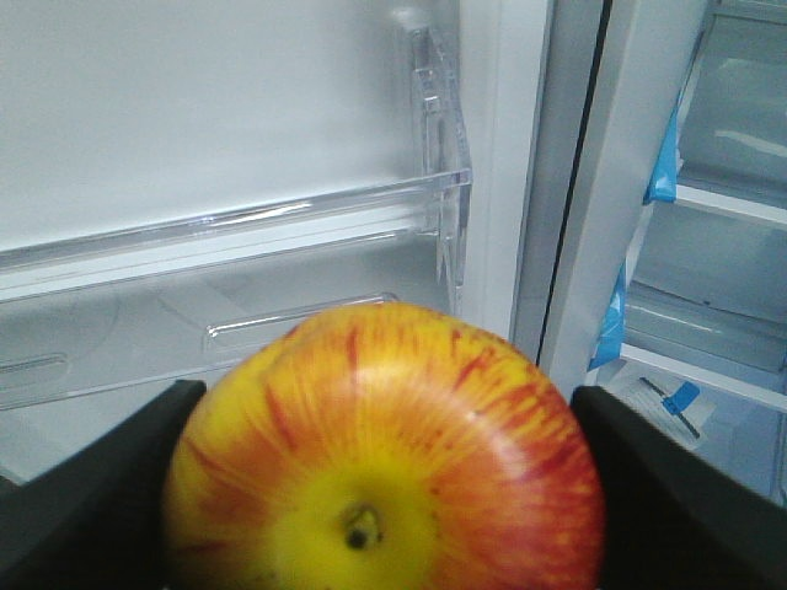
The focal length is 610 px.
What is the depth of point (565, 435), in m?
0.10
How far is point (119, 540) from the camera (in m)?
0.07
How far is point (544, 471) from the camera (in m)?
0.10
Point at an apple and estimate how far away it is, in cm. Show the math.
Location: (406, 418)
Edges: (177, 446), (587, 446)
Span in pixels = 587 − 177 = 410 px
Physical span ≈ 6.3 cm
Depth = focal length × physical span / span in pixels = 610 × 6.3 / 410 = 9.4 cm
